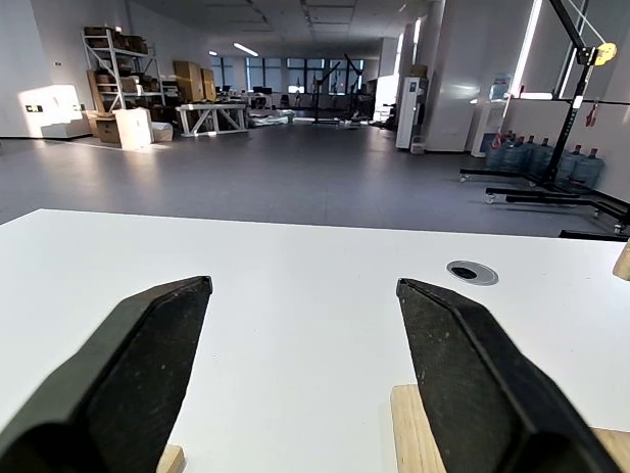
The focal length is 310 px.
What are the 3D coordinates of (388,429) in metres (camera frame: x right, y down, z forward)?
(0.048, 0.126, 0.194)

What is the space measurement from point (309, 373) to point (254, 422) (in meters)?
0.055

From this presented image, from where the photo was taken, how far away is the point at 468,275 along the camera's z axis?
37.6 cm

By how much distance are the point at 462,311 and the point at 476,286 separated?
1.069 feet

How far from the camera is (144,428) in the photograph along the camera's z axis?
0.196ft

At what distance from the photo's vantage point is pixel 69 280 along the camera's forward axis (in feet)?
1.120

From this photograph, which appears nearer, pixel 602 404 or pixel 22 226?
pixel 602 404

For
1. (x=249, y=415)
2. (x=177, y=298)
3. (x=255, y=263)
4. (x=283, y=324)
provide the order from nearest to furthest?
(x=177, y=298) < (x=249, y=415) < (x=283, y=324) < (x=255, y=263)

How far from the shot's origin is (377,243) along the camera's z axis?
1.483 feet

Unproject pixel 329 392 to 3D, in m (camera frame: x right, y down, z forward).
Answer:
(0.010, 0.114, 0.218)

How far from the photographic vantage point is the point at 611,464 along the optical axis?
41 mm

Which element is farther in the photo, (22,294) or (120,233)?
(120,233)

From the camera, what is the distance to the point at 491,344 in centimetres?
6.0

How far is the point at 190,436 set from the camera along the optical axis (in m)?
0.186

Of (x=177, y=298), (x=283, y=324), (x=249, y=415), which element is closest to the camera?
(x=177, y=298)

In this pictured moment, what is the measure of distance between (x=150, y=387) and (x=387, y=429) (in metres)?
0.181

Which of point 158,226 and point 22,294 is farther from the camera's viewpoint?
point 158,226

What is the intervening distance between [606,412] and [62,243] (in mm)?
604

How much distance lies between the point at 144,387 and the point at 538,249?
52.6 cm

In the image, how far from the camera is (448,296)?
0.253 feet

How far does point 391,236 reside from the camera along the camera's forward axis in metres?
0.477

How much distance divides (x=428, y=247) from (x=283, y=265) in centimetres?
21.0

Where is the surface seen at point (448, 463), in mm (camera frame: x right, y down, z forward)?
(30, 50, 65)
